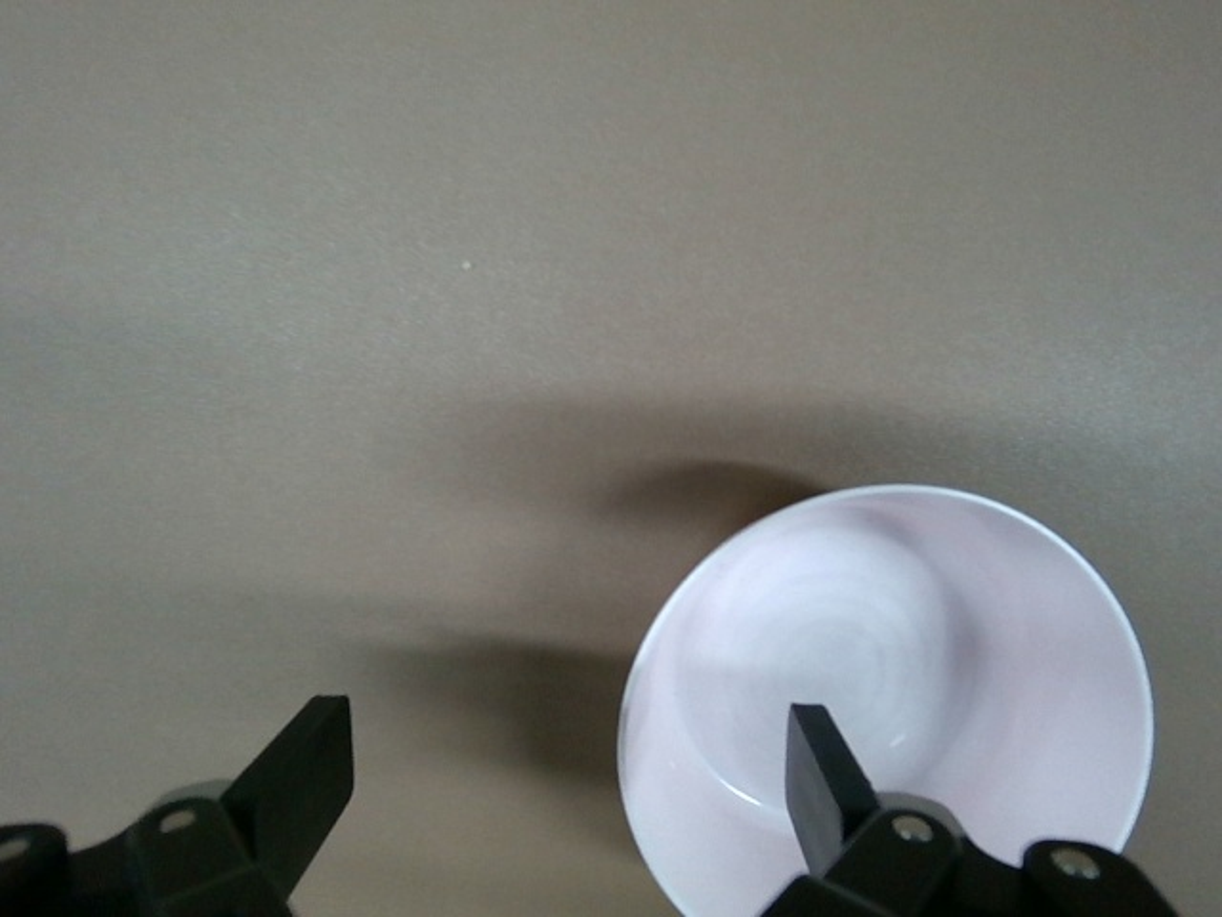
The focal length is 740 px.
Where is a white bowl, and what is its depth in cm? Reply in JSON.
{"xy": [969, 654], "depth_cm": 19.7}
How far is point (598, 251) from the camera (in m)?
0.195
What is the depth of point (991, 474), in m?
0.203
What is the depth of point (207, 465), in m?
0.199
